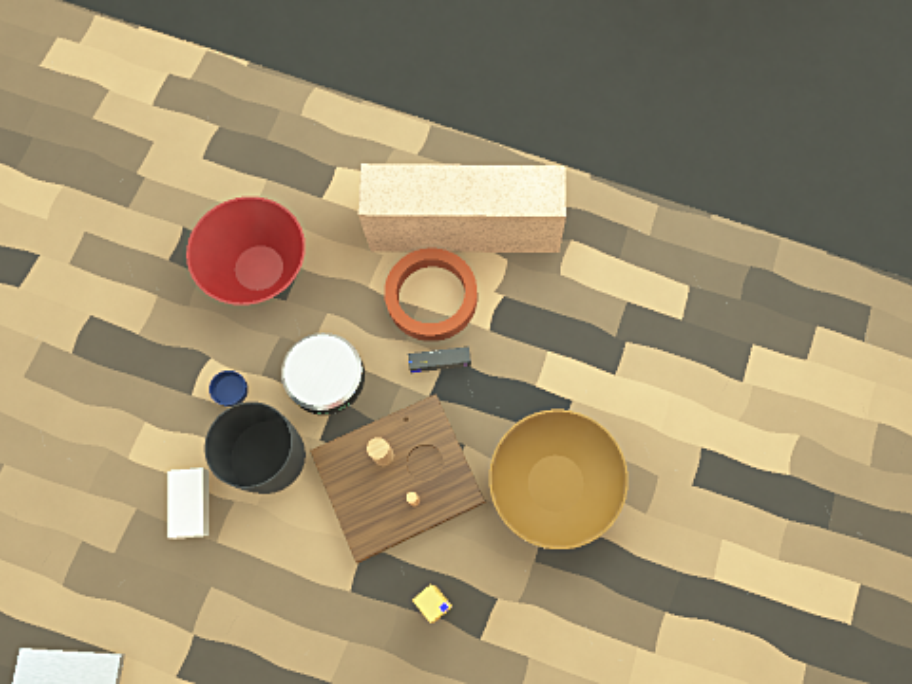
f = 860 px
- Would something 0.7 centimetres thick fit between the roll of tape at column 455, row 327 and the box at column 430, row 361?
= Yes.
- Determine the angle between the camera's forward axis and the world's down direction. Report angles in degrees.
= 17
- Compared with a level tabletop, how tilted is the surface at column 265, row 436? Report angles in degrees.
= 0
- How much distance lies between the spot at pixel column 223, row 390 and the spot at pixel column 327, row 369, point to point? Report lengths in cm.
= 12.2
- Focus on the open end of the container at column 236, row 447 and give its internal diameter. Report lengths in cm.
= 8.2
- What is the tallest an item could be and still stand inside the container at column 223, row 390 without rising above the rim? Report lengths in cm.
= 1.4
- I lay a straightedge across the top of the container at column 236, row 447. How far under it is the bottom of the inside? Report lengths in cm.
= 7.4
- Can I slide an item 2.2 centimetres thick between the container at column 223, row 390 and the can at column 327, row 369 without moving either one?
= Yes.
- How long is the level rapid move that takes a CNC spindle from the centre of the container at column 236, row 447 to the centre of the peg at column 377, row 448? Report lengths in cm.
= 12.4
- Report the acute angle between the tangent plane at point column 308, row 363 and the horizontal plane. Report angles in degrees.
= 0
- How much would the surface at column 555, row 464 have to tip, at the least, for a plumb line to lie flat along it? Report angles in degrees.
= 88
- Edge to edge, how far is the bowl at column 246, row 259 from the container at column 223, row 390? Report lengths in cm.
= 7.3
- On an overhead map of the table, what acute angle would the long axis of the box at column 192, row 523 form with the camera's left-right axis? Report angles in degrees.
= 85
